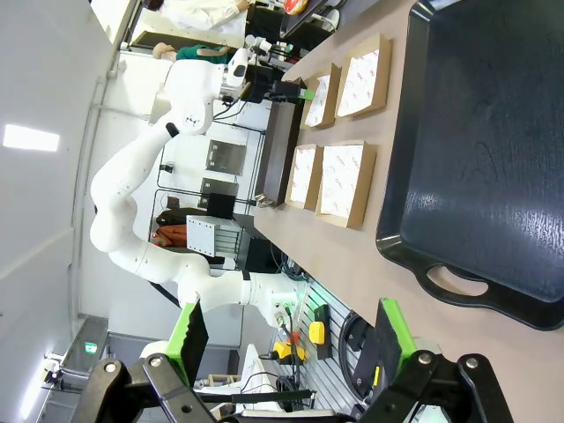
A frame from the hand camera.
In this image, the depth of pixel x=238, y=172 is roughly 445.4 cm.
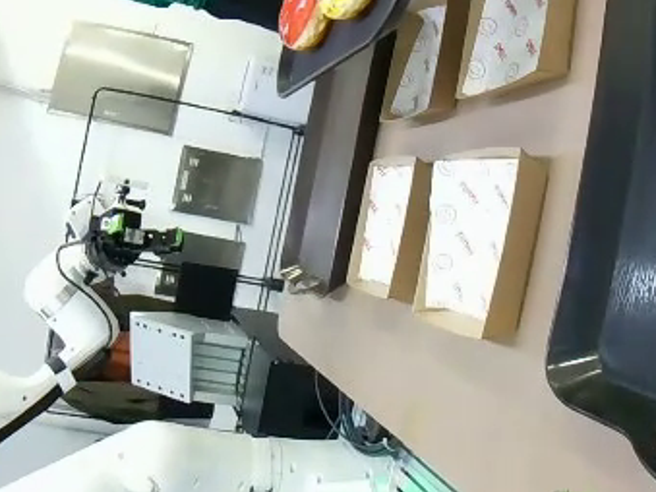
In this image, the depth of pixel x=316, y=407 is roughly 186.0 cm.
